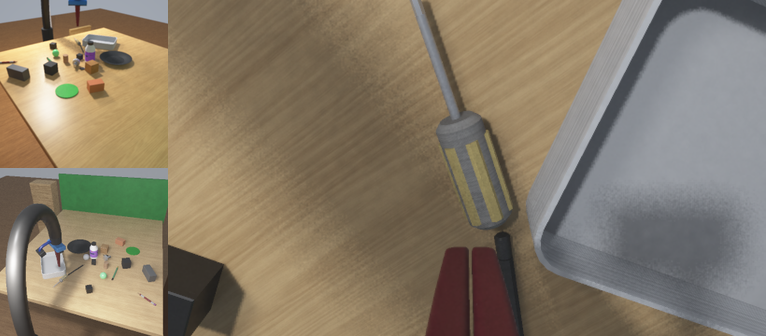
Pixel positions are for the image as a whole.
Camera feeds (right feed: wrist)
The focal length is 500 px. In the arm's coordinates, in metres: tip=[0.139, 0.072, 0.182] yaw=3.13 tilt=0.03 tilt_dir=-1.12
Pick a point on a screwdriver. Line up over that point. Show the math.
Screwdriver: at (467, 149)
Spot straight below the gripper: (470, 148)
Error right in the picture ≈ -0.001 m
Error up in the picture ≈ -0.001 m
Picture right, in the arm's axes = (cos(yaw), sin(yaw)) = (cos(3.13), sin(3.13)) = (-1.000, 0.012)
Picture up, in the arm's axes = (-sin(yaw), cos(yaw)) = (-0.012, -1.000)
Move = error right × picture right + error up × picture up = -0.001 × (-1.000, 0.012) + (-0.001) × (-0.012, -1.000) = (0.001, 0.001) m
Target = tip + move = (0.139, 0.072) + (0.001, 0.001) = (0.140, 0.073) m
Distance to move = √(0.001² + 0.001²) = 0.001 m
Lined up before moving (within 0.02 m)? 0.001 < 0.02, so yes
